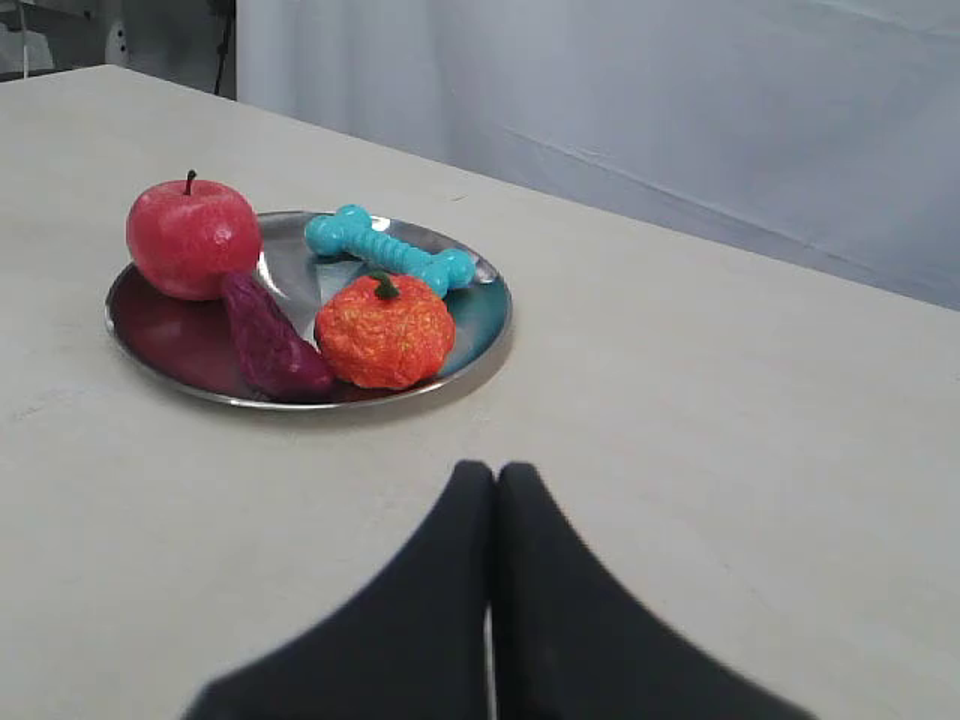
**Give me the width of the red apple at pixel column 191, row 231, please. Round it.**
8 cm

